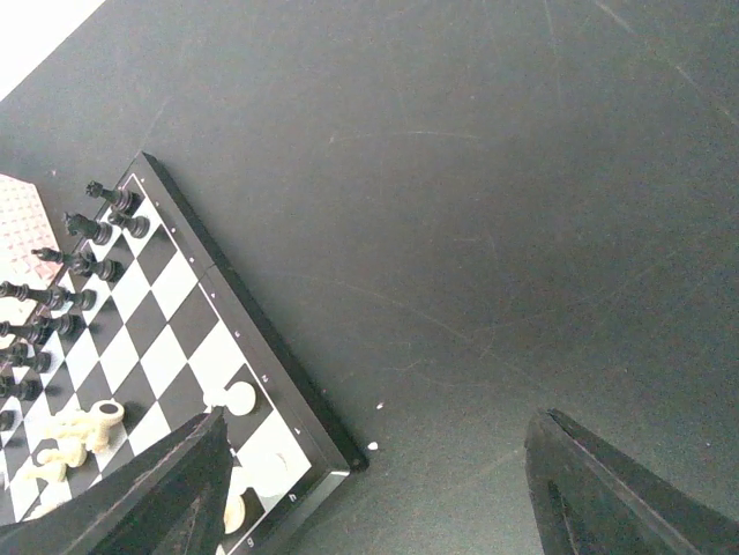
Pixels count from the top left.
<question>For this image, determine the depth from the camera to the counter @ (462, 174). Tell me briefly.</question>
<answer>The camera is separated from the counter @ (462, 174) by 20.8 centimeters.</answer>
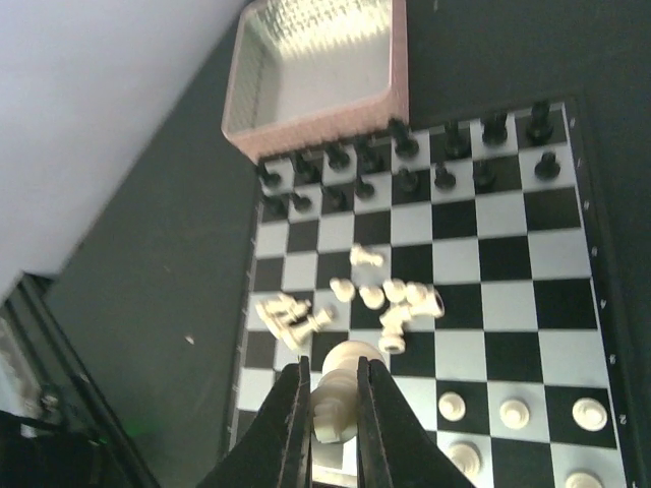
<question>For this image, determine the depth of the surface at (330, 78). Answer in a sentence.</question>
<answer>The camera is separated from the surface at (330, 78) by 41.1 centimeters.</answer>
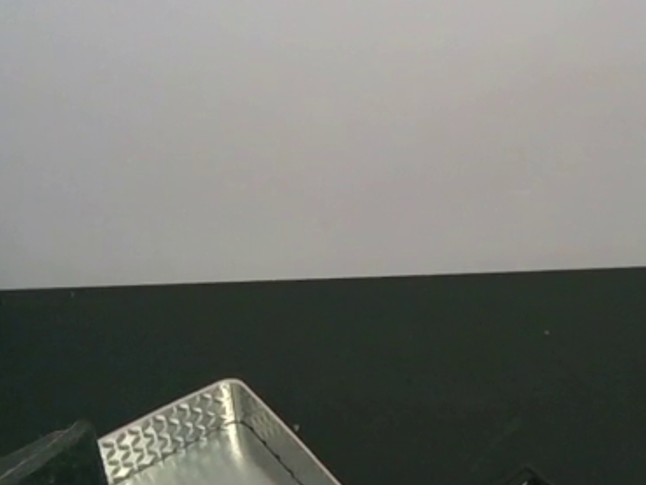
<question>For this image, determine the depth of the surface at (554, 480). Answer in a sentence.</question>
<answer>The camera is separated from the surface at (554, 480) by 48.2 centimeters.</answer>
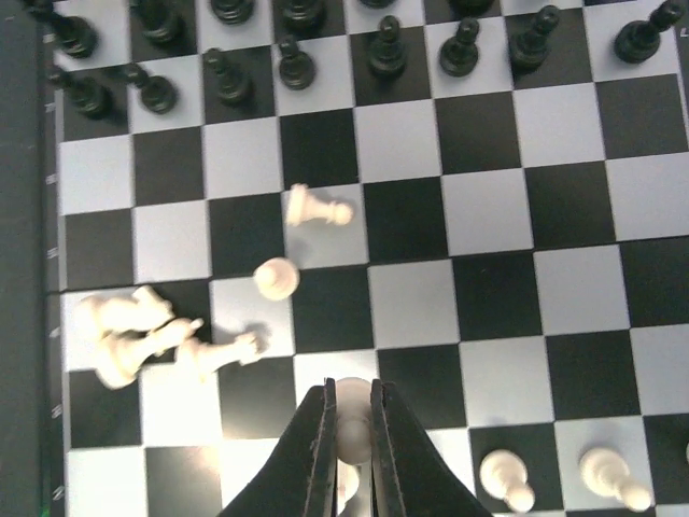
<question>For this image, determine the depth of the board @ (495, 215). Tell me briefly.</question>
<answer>The camera is separated from the board @ (495, 215) by 16.2 centimeters.</answer>
